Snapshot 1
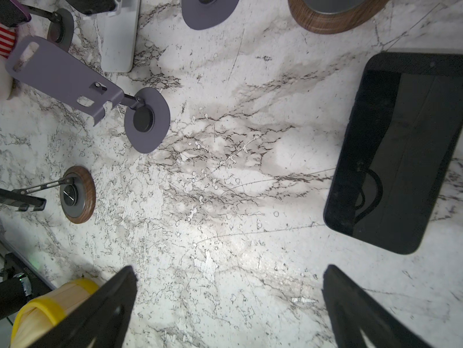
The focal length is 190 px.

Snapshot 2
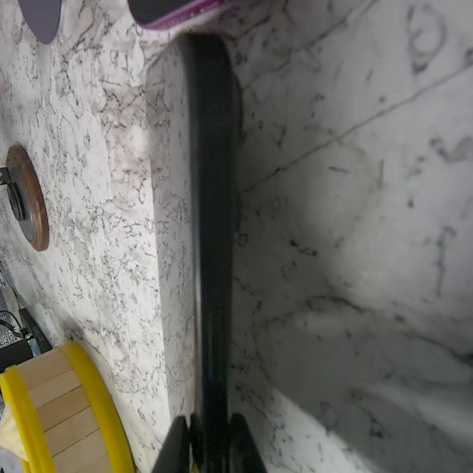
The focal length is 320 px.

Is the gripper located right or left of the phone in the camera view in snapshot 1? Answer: left
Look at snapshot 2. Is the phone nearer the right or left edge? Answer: left
